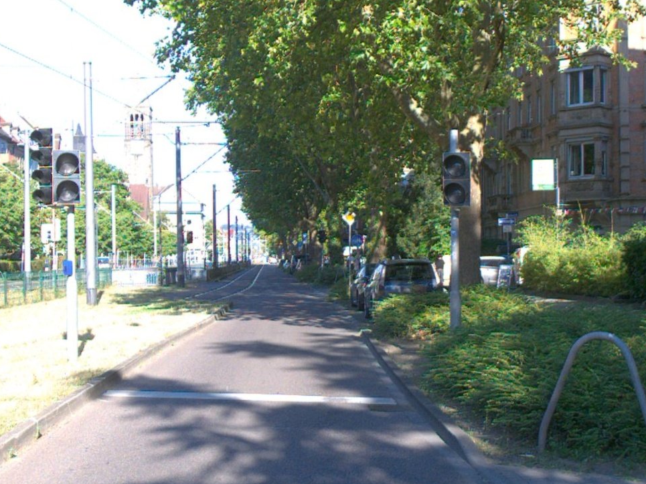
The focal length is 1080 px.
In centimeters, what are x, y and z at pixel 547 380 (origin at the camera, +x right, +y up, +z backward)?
(191, -112, -926)

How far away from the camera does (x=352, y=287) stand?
38395 mm

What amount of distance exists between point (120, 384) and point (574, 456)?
5.90 metres

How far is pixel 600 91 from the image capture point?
2468 inches

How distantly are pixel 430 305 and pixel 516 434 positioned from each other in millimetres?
10497

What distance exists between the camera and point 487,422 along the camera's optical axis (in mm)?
10223

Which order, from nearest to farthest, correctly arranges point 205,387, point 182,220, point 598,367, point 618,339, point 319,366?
point 598,367 < point 618,339 < point 205,387 < point 319,366 < point 182,220

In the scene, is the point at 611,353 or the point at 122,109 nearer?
the point at 611,353

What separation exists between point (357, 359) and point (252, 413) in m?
5.77

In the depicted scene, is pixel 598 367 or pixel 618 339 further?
pixel 618 339

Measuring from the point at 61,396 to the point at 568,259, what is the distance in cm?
2632

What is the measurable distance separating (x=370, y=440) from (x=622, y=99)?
49335 mm

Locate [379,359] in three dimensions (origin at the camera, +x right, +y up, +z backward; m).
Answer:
(0.85, -1.68, -16.12)

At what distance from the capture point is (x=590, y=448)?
28.3ft

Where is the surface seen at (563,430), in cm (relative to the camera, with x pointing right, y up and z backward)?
(199, -149, -897)

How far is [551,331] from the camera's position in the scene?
35.6 feet

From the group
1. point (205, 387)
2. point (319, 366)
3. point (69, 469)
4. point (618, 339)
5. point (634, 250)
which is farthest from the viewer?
point (634, 250)

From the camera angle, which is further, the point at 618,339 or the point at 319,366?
the point at 319,366

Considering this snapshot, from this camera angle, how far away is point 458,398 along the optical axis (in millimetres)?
11994

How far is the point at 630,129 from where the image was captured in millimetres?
55722

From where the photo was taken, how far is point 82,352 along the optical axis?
1537cm

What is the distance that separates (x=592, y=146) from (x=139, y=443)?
56686mm

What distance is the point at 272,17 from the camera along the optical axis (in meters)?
19.3
